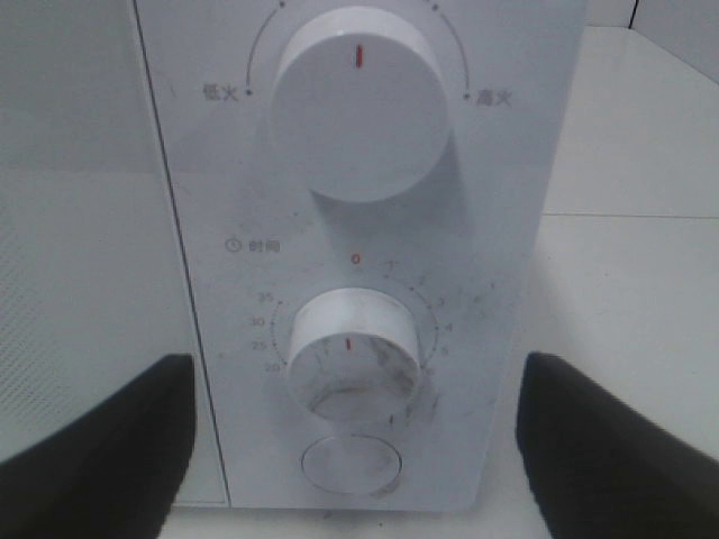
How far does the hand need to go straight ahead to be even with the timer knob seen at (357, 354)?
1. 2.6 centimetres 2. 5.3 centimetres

1.

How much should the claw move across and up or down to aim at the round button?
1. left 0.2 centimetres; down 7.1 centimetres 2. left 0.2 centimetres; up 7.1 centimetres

1.

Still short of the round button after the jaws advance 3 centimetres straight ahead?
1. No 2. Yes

2.

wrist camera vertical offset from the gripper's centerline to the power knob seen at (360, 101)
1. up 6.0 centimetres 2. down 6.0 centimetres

1.

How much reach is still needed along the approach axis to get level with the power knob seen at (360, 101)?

1.1 centimetres

